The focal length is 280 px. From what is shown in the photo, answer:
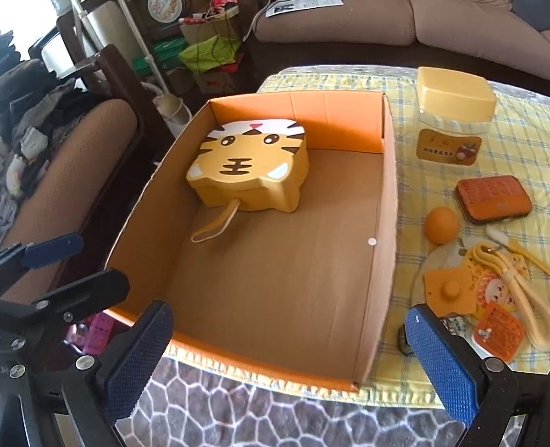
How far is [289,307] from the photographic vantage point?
0.264 metres

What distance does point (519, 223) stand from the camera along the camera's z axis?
0.793 feet

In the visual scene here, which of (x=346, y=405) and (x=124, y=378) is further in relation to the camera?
(x=346, y=405)

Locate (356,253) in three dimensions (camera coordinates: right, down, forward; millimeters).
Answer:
(82, 30, 276)

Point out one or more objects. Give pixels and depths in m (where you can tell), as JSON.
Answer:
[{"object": "orange pouch", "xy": [494, 199], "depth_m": 0.248}, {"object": "grey stone-patterned cover", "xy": [297, 444], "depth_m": 0.191}, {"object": "cardboard box", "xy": [388, 201]}, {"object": "orange ball", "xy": [441, 225], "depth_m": 0.241}, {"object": "sofa", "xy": [434, 8], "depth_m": 0.672}, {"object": "brown chair", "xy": [81, 155], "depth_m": 0.583}]

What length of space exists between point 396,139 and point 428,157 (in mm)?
75

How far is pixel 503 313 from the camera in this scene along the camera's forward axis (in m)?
0.181

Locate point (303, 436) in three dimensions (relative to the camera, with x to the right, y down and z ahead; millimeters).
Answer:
(22, 186, 195)

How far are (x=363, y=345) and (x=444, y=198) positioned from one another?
191 mm

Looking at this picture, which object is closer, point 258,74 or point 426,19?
point 426,19

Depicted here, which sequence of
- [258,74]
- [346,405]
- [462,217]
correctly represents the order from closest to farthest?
[346,405] → [462,217] → [258,74]

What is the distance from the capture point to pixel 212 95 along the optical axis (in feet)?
4.285

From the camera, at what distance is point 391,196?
223 millimetres

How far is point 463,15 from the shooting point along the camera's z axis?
617 mm

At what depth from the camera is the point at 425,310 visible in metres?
0.094

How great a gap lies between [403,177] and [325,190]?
97 mm

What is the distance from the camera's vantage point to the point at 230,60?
110.1 cm

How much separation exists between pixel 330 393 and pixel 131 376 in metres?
0.195
